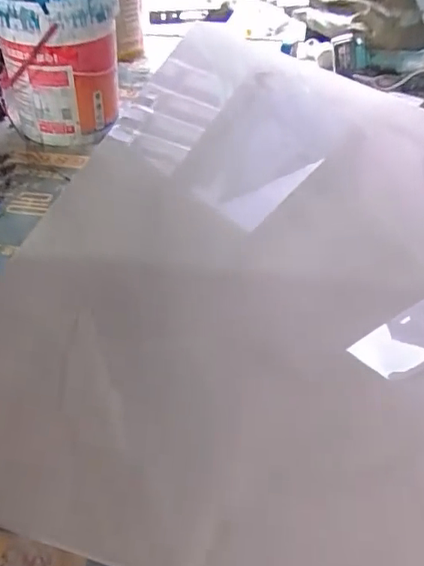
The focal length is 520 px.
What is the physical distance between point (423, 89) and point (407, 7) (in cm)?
28.7

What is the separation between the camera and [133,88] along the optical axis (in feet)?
5.523

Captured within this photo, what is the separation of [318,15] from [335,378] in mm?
1714

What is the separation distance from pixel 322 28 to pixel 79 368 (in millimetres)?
1798

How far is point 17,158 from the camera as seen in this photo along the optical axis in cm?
133.3

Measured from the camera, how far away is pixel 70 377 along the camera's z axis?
1.676ft

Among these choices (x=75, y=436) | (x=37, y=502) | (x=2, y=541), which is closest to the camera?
(x=37, y=502)

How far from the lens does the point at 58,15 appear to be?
1.208 meters

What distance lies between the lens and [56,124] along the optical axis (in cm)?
136.3

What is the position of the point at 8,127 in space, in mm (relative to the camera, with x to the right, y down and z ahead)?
(-569, -430, 1453)

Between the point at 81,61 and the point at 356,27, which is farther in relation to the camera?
the point at 356,27

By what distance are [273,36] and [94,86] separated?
1020mm

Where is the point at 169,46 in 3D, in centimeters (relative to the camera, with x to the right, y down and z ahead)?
(-18.3, -100.4, 229.3)

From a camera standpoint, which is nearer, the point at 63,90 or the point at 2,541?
the point at 2,541

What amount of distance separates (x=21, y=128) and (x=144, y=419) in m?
1.216

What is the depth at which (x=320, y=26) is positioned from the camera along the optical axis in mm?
1940

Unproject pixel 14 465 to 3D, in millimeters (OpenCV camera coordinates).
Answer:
(-173, 160, 433)

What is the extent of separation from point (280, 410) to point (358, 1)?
5.596 ft

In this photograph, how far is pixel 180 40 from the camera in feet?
7.172

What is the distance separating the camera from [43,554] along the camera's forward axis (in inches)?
21.76

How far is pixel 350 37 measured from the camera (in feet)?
5.824

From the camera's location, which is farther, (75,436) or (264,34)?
(264,34)

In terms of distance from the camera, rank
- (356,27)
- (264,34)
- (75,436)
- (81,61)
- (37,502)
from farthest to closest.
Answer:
(264,34) > (356,27) > (81,61) > (75,436) > (37,502)
